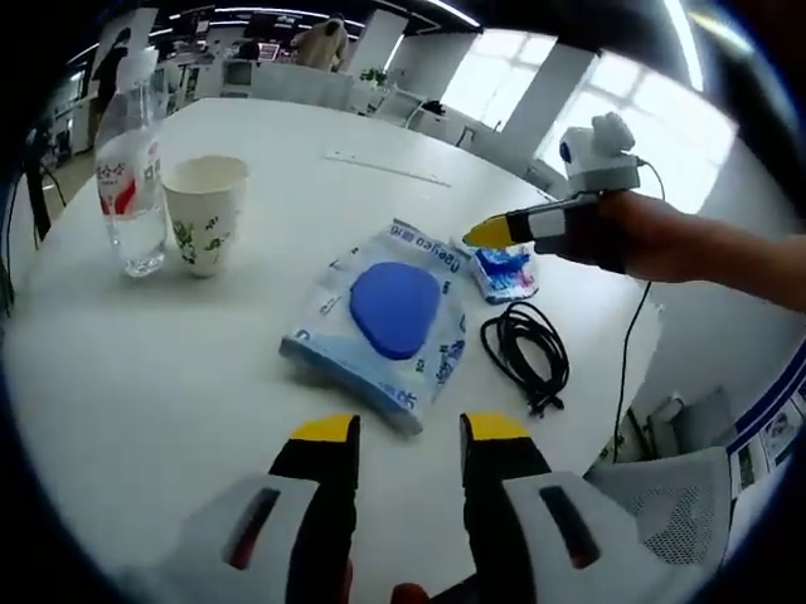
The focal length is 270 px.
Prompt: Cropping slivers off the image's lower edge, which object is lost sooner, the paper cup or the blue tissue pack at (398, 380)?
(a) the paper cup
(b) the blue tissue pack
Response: b

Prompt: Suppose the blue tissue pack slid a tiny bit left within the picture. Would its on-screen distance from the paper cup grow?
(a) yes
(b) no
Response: b

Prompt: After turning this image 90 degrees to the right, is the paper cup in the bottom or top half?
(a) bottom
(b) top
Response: b

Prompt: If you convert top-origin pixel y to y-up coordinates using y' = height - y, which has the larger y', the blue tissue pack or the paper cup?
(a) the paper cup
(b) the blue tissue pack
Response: a

